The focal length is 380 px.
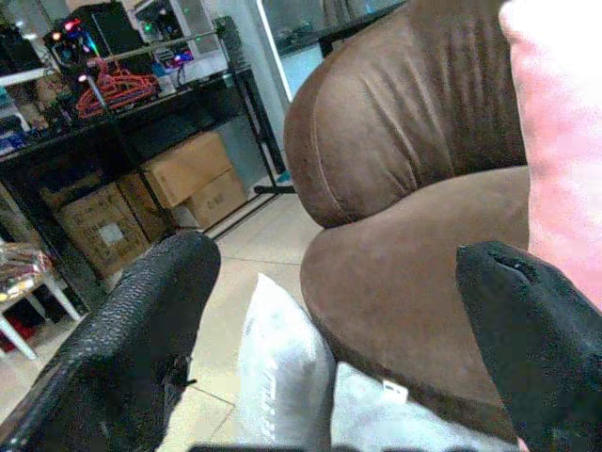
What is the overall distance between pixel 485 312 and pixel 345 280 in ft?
1.59

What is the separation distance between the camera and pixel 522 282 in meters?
0.08

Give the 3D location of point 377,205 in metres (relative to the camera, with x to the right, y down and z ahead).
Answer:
(0.140, -0.040, 0.746)

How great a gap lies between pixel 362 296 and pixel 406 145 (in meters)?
0.37

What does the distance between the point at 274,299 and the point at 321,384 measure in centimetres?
17.0

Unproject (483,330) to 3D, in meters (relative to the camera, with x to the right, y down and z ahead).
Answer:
(0.042, 0.024, 0.089)

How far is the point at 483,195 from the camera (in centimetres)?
62.8

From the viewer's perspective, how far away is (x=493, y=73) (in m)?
0.70

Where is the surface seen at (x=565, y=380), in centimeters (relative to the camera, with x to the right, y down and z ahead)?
(4.3, 2.6, 6.3)

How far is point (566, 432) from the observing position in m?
0.06

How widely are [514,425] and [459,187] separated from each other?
677 mm

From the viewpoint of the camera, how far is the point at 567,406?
0.208ft

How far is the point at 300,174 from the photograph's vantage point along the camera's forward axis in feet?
2.35

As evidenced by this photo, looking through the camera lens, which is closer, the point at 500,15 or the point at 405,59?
the point at 500,15

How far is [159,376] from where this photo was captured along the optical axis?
0.07 metres

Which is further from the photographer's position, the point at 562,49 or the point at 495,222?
the point at 495,222

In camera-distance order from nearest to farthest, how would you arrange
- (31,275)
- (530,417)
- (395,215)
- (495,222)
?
(530,417) < (495,222) < (395,215) < (31,275)

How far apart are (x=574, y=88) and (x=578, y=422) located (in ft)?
0.90

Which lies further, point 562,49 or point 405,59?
point 405,59

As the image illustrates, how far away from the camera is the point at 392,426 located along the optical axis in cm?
40.1

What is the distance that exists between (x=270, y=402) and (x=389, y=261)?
0.836ft

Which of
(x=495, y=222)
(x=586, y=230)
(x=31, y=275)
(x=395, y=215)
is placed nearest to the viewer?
(x=586, y=230)

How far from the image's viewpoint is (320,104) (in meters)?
0.71
